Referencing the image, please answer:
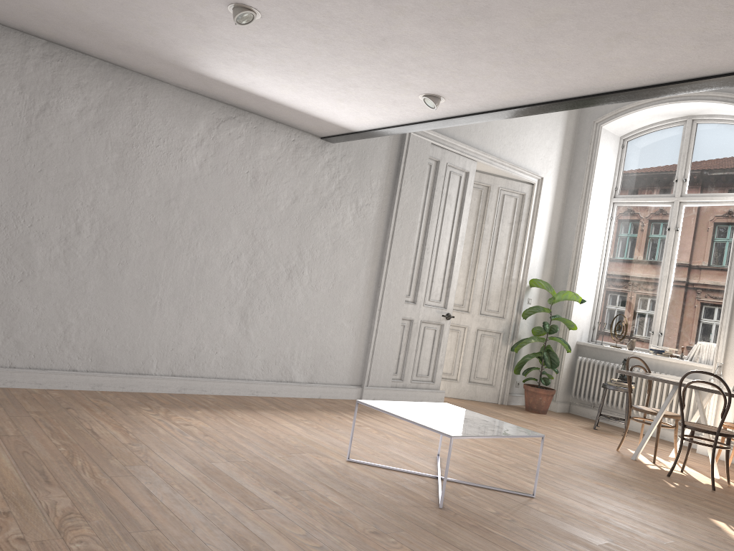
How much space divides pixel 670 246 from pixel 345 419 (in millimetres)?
4853

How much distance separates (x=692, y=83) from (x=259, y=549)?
3.11m

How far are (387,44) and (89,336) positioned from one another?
3.11m

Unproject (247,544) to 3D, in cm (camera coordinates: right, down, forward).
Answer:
(-48, 106, 255)

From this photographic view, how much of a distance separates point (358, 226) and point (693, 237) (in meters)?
4.22

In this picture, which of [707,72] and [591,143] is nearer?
[707,72]

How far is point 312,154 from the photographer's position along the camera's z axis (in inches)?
234

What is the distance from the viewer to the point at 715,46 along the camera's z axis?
116 inches

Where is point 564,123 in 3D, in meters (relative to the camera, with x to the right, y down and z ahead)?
(2.59, -2.07, 8.34)

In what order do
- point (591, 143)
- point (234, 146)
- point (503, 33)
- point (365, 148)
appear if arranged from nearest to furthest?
point (503, 33), point (234, 146), point (365, 148), point (591, 143)

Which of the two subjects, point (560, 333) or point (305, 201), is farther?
point (560, 333)

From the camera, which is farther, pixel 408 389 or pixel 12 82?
pixel 408 389

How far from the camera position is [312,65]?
4079 millimetres

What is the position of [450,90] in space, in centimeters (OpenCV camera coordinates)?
(54, -123, 410)

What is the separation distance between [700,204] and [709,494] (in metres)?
3.99

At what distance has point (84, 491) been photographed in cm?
282

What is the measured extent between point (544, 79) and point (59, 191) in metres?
3.44

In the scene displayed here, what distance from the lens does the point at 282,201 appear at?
19.0 ft

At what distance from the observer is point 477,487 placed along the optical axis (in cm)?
397

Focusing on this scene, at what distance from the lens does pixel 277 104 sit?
511 cm

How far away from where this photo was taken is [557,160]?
8.31 meters

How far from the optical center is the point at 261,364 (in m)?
5.81

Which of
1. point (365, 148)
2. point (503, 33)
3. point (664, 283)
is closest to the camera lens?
point (503, 33)
